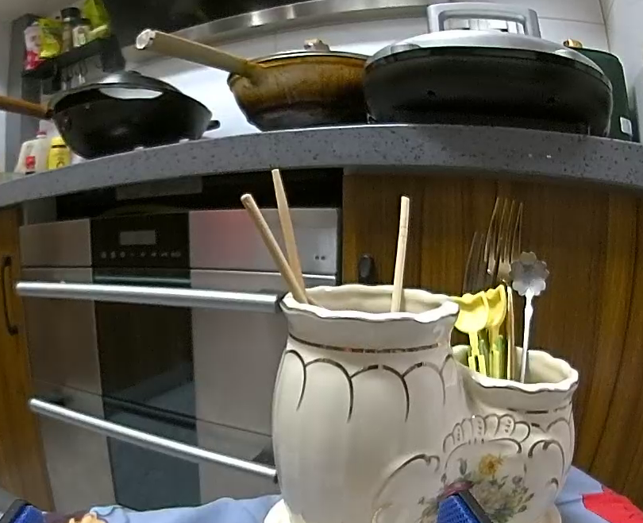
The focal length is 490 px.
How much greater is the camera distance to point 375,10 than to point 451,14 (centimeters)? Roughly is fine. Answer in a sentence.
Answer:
That's about 50 centimetres.
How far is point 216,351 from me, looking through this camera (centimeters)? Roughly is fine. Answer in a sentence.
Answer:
I'd say 61 centimetres.
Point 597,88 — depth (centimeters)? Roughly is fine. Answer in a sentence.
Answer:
It's roughly 42 centimetres from the lens.
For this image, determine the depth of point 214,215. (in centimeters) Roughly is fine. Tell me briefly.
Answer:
About 60 centimetres from the camera.
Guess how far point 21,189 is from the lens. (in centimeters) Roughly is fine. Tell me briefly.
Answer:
Looks like 70 centimetres.
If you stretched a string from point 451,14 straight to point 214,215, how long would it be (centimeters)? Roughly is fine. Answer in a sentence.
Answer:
That's roughly 39 centimetres.
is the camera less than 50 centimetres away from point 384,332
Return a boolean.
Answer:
true
